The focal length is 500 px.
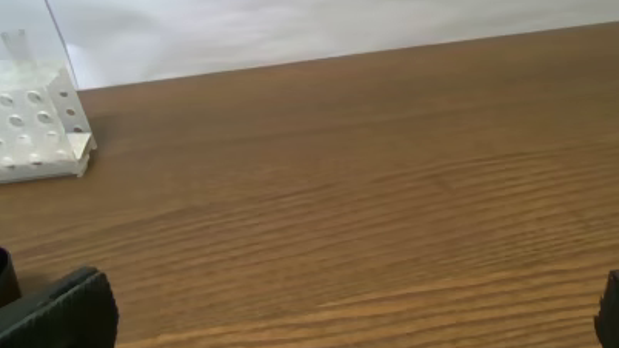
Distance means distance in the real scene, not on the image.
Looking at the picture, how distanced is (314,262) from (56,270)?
178mm

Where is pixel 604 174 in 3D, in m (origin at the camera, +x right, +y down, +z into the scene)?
(0.236, 0.001, 0.381)

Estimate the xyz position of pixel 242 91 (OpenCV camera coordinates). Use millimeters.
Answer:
(-74, -93, 571)

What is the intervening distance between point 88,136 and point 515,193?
14.50 inches

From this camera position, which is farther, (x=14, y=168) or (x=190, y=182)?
(x=14, y=168)

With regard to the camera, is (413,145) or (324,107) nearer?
(413,145)

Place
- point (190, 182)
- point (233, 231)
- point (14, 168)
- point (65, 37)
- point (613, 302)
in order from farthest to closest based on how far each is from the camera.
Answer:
point (65, 37)
point (14, 168)
point (190, 182)
point (233, 231)
point (613, 302)

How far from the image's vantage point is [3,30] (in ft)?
1.872

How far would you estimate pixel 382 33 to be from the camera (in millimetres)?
615

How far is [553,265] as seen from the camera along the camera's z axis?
31.2cm

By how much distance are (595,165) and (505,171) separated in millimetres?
75

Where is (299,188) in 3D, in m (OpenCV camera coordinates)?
(-0.007, 0.011, 0.410)

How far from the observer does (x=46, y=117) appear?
0.443m

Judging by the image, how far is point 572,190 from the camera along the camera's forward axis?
0.370 meters

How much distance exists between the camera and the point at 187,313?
31.9 cm

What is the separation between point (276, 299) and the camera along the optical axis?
319 millimetres

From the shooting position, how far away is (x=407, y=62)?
1.935ft

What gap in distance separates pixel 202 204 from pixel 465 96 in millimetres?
285

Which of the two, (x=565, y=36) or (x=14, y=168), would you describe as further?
(x=565, y=36)

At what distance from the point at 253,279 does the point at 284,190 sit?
0.310ft

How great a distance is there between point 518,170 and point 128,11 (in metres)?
0.448

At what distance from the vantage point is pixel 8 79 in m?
0.436

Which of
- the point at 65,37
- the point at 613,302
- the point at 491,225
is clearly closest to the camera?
the point at 613,302
